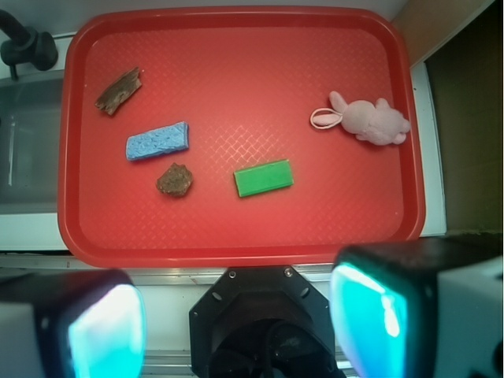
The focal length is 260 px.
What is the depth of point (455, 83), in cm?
28.1
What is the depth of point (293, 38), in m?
0.315
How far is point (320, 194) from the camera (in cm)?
29.8
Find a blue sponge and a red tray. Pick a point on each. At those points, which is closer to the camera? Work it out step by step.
Blue sponge: pixel (167, 139), depth ≈ 27.9 cm
Red tray: pixel (242, 72), depth ≈ 31.0 cm
Depths: 27.9 < 31.0
Closer: blue sponge
